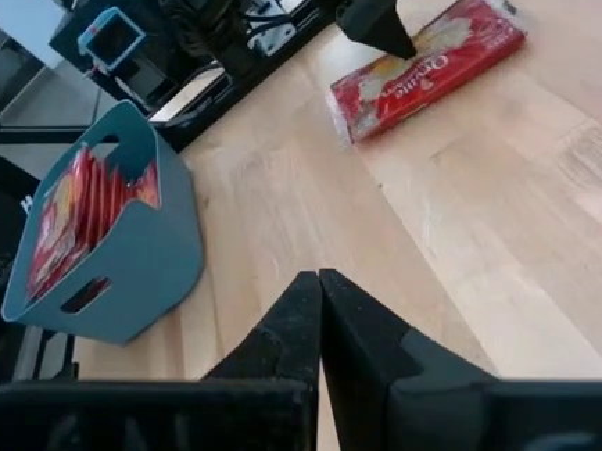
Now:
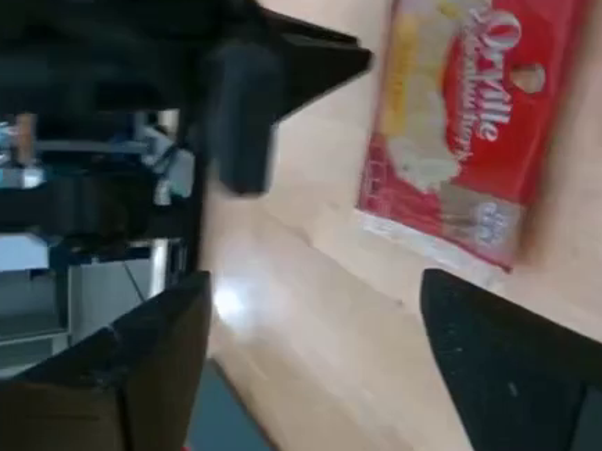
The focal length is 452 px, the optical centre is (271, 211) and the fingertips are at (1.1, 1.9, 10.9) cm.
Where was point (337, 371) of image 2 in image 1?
[303, 222]
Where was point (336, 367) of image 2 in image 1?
[304, 218]
